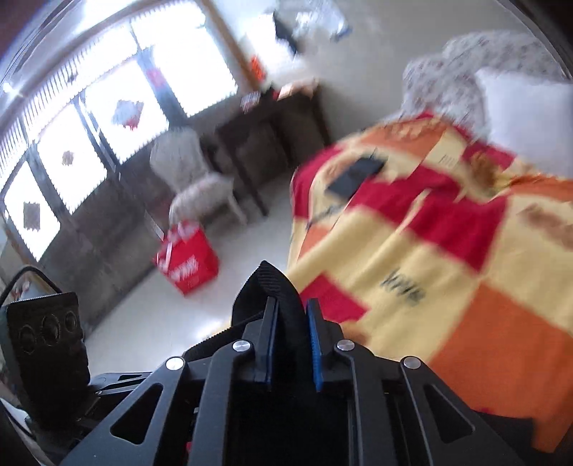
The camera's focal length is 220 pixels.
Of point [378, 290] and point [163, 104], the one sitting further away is point [163, 104].
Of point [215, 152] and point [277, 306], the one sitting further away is point [215, 152].
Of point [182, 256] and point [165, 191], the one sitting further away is point [165, 191].
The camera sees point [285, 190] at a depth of 6.5 ft.
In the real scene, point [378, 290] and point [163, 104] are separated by 7.8 ft, point to point.
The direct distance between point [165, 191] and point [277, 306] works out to 7.5 ft.
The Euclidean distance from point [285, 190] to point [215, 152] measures 2.6 ft.
